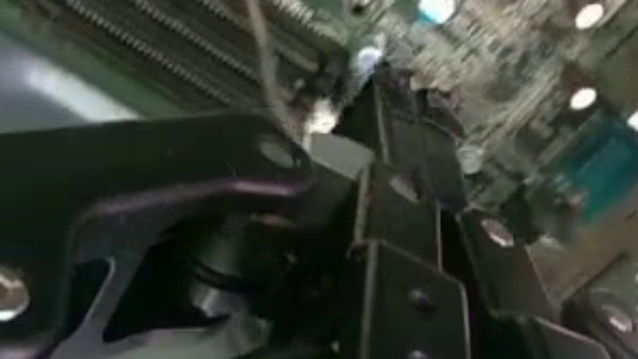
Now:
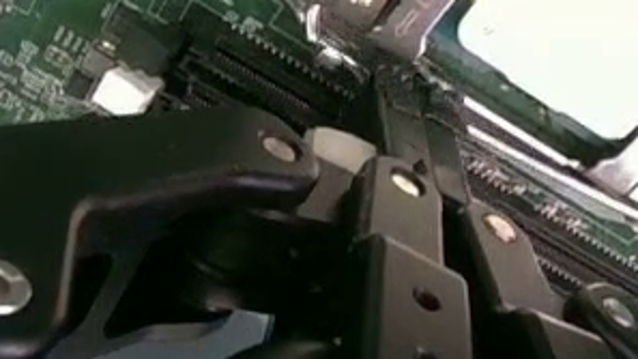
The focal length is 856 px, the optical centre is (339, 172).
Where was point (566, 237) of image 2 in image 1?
out of view
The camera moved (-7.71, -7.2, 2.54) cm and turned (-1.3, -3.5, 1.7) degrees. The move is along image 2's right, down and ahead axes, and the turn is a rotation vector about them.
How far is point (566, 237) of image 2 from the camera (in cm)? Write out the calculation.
In image 1: out of view, so can't triangulate
Depth by eye: about 16.9 cm
